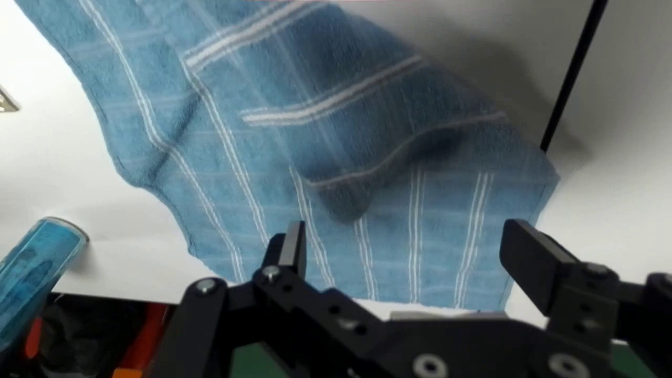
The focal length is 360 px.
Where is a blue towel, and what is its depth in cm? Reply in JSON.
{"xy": [281, 118], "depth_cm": 25.7}
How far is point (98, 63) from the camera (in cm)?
29.1
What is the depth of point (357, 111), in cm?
23.7
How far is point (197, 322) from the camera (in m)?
0.092
